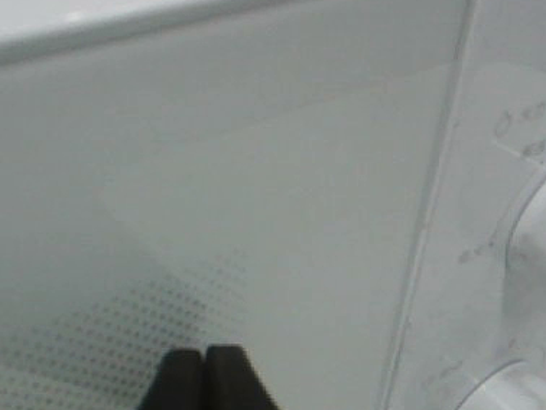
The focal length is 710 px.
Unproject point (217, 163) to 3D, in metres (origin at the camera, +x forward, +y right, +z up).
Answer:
(0.111, -0.009, 0.006)

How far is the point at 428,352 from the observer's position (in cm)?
18.7

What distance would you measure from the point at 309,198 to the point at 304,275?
0.059 ft

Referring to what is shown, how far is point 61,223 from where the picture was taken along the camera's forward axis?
9.9 cm

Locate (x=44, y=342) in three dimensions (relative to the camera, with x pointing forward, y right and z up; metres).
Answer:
(0.108, -0.035, -0.021)

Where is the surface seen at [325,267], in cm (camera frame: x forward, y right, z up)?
(14.1, 1.0, -1.2)

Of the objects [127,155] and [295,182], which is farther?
[295,182]

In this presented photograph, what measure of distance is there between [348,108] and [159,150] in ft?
0.12

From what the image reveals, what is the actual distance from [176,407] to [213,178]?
0.04 metres

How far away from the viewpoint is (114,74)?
0.304 feet

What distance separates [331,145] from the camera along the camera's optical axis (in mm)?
124

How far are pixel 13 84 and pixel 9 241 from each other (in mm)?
23

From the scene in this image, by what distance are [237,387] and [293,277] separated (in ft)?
0.13

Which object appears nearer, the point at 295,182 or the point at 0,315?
the point at 0,315

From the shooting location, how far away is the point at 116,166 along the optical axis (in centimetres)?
10.0

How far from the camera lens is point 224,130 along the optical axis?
0.11 meters

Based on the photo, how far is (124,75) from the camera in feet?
0.31

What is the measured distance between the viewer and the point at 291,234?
130mm

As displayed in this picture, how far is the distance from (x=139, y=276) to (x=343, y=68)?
0.05 metres

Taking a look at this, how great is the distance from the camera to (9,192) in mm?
92
